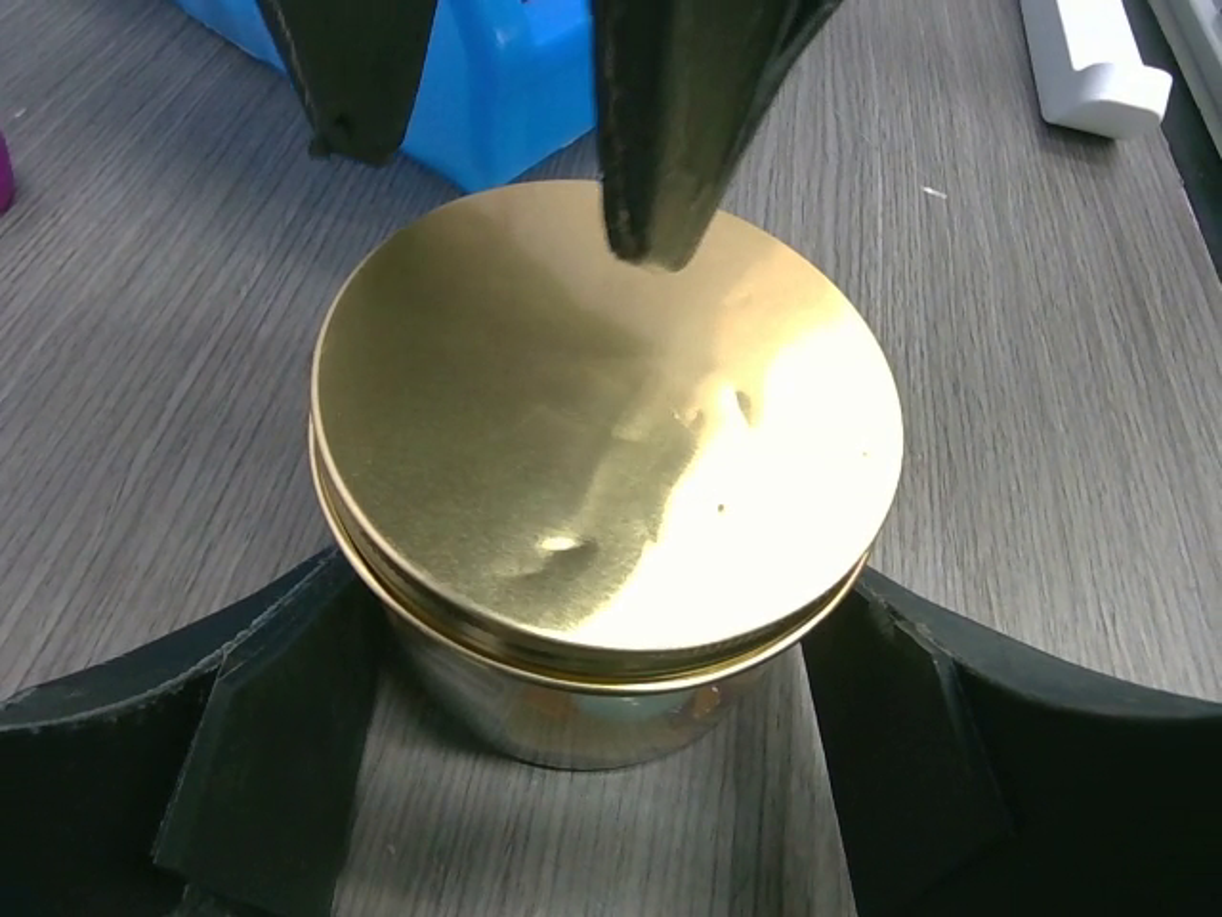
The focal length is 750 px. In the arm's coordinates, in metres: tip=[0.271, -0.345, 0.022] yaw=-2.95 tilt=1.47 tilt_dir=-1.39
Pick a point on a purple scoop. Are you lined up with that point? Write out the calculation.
Purple scoop: pixel (10, 186)
Where the gripper would land if it went straight down: (595, 554)
Error right in the picture ≈ -0.153 m
Error up in the picture ≈ 0.101 m
Picture right, in the arm's axes = (cos(yaw), sin(yaw)) = (cos(-2.95), sin(-2.95)) = (-0.982, -0.190)
Picture up, in the arm's axes = (-sin(yaw), cos(yaw)) = (0.190, -0.982)
Move = error right * picture right + error up * picture up = -0.153 * (-0.982, -0.190) + 0.101 * (0.190, -0.982) = (0.169, -0.070) m
Target = tip + move = (0.271, -0.345) + (0.169, -0.070) = (0.440, -0.415) m
Distance to move = sqrt(0.169^2 + (-0.070)^2) = 0.183 m
Lined up (within 0.02 m)? 0.183 >= 0.02, so no
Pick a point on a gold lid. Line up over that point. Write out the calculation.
Gold lid: pixel (608, 463)
Where the gripper would land if it went straight down: (595, 554)
Error right in the picture ≈ -0.003 m
Error up in the picture ≈ -0.015 m (measured parallel to the ground, though from here the point appears above the landing spot)
Picture right, in the arm's axes = (cos(yaw), sin(yaw)) = (cos(-2.95), sin(-2.95)) = (-0.982, -0.190)
Picture up, in the arm's axes = (-sin(yaw), cos(yaw)) = (0.190, -0.982)
Move = error right * picture right + error up * picture up = -0.003 * (-0.982, -0.190) + (-0.015) * (0.190, -0.982) = (0.000, 0.015) m
Target = tip + move = (0.271, -0.345) + (0.000, 0.015) = (0.271, -0.330) m
Distance to move = sqrt(0.000^2 + 0.015^2) = 0.015 m
Lined up already (within 0.02 m)? 0.015 < 0.02, so yes
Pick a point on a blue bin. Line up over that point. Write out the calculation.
Blue bin: pixel (506, 85)
Where the gripper would land if it went straight down: (595, 554)
Error right in the picture ≈ -0.023 m
Error up in the picture ≈ 0.095 m
Picture right, in the arm's axes = (cos(yaw), sin(yaw)) = (cos(-2.95), sin(-2.95)) = (-0.982, -0.190)
Picture up, in the arm's axes = (-sin(yaw), cos(yaw)) = (0.190, -0.982)
Move = error right * picture right + error up * picture up = -0.023 * (-0.982, -0.190) + 0.095 * (0.190, -0.982) = (0.041, -0.089) m
Target = tip + move = (0.271, -0.345) + (0.041, -0.089) = (0.312, -0.434) m
Distance to move = sqrt(0.041^2 + (-0.089)^2) = 0.098 m
Lined up already (within 0.02 m)? 0.098 >= 0.02, so no
